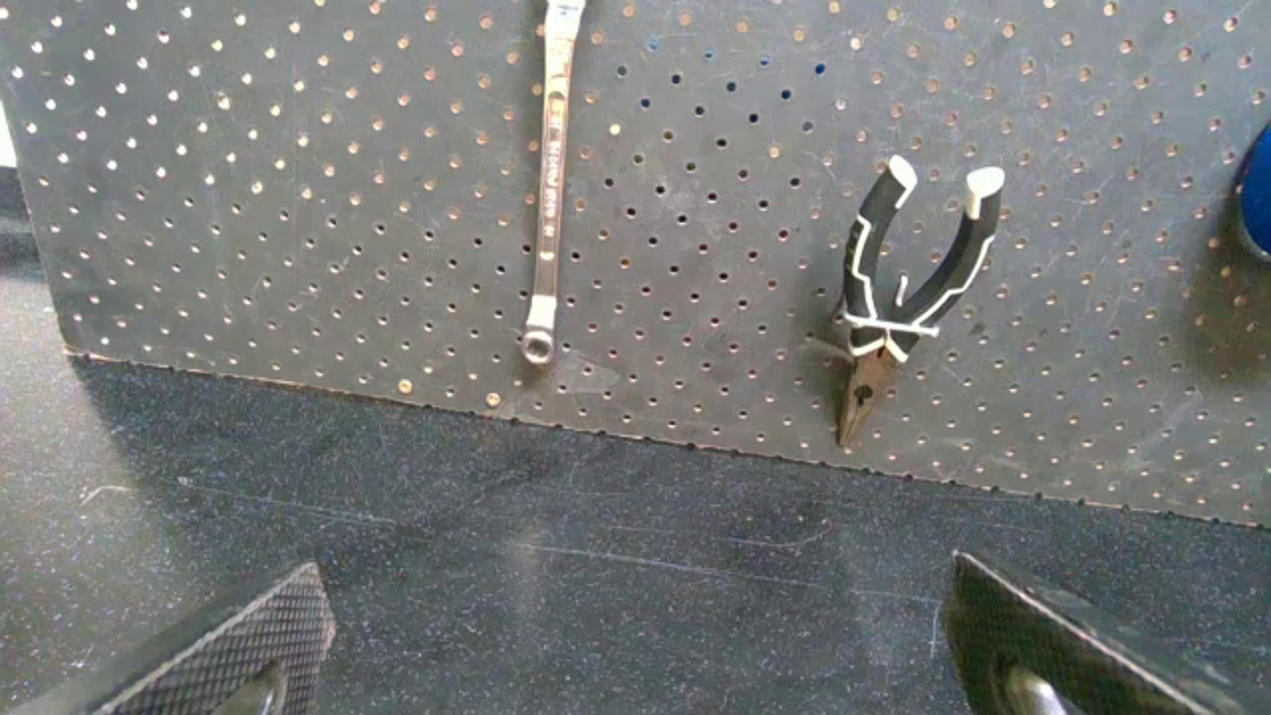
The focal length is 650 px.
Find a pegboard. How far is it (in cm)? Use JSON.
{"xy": [281, 147], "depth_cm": 32.3}
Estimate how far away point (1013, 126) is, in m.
0.296
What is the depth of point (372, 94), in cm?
30.9
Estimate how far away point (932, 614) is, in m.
0.290
